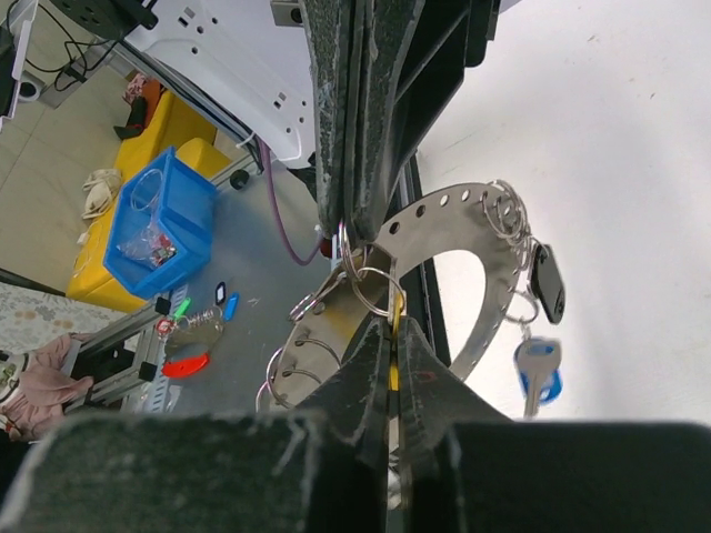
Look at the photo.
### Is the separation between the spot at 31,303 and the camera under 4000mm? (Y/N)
Y

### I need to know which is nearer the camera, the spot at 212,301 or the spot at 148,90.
spot at 212,301

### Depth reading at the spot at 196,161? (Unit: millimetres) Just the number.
2392

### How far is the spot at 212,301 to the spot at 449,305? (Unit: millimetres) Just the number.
451

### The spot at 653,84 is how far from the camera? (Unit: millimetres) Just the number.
465

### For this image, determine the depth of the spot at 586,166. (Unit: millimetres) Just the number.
474

